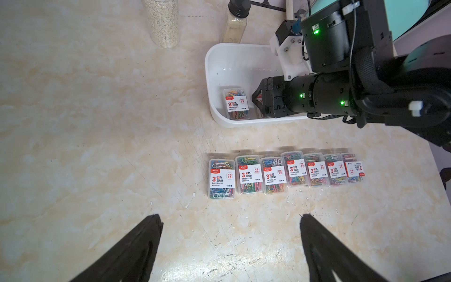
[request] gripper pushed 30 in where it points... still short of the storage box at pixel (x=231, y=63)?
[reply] No.
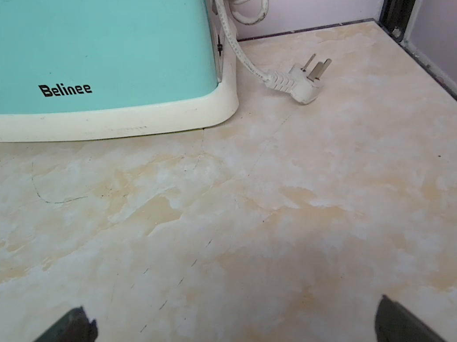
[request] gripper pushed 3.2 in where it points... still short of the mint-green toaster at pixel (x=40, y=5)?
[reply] Yes.
